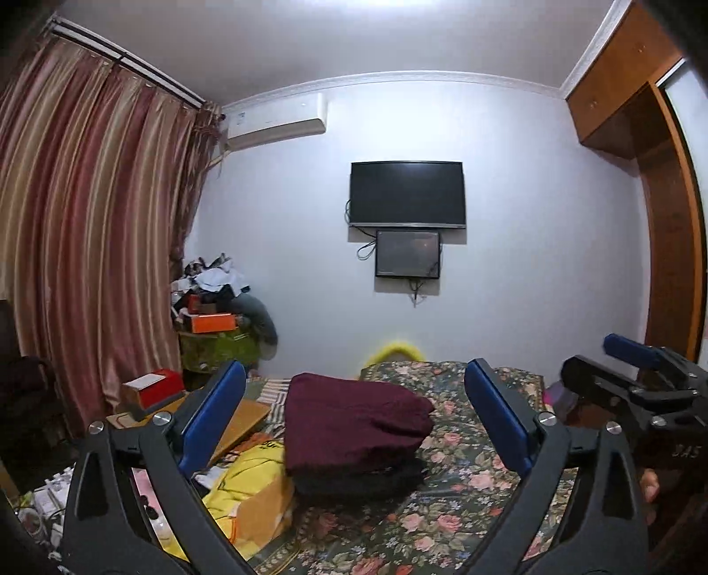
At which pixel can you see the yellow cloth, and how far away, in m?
(248, 482), 0.44 m
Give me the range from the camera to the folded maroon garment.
The depth is 0.36 m.
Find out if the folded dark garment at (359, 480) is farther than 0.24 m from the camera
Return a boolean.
True
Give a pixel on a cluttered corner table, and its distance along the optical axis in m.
(217, 336), 1.47 m
